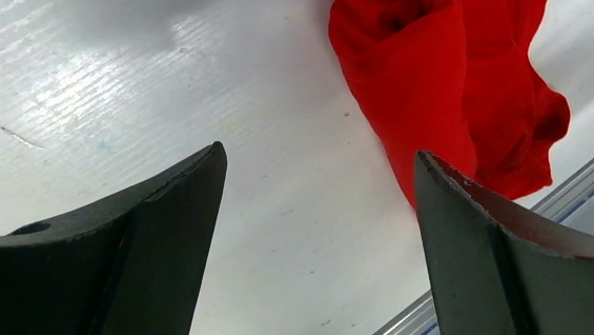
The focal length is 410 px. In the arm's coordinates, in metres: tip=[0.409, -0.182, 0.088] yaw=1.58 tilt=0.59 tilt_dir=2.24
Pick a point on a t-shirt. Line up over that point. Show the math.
T-shirt: pixel (441, 54)
Going straight down, the gripper lands at: (255, 75)
Gap right in the picture ~ 0.087 m
Gap up in the picture ~ 0.008 m
Picture right, in the arm's axes = (cos(yaw), sin(yaw)) = (cos(1.58), sin(1.58)) = (-0.009, 1.000)
Picture up, in the arm's axes = (-sin(yaw), cos(yaw)) = (-1.000, -0.009)
Move = gap right * picture right + gap up * picture up = 0.087 * (-0.009, 1.000) + 0.008 * (-1.000, -0.009) = (-0.009, 0.087) m
Target = tip + move = (0.409, -0.182) + (-0.009, 0.087) = (0.400, -0.095) m
Length of the move = sqrt((-0.009)**2 + 0.087**2) = 0.087 m
Lined up to begin with (within 0.02 m)? 0.087 >= 0.02, so no
